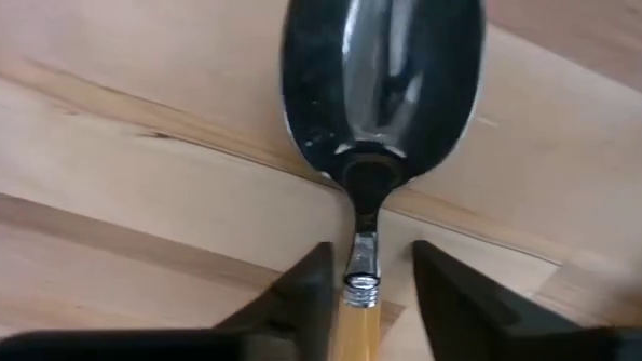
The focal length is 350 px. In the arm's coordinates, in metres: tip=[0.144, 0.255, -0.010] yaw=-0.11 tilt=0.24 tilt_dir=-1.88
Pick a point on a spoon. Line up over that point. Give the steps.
Spoon: at (381, 87)
Spot straight below the gripper: (376, 256)
Gap right in the image ≈ -0.002 m
Gap up in the image ≈ 0.052 m
Image right, in the arm's axes = (cos(yaw), sin(yaw)) = (cos(-0.11), sin(-0.11)) = (0.994, -0.110)
Image up, in the arm's axes = (-sin(yaw), cos(yaw)) = (0.110, 0.994)
Move = gap right × image right + gap up × image up = -0.002 × (0.994, -0.110) + 0.052 × (0.110, 0.994) = (0.004, 0.052) m
New position = tip + move = (0.144, 0.255) + (0.004, 0.052) = (0.148, 0.307) m
Distance to move = √(0.004² + 0.052²) = 0.052 m
Lined up before moving (within 0.02 m)? 0.052 ≥ 0.02, so no
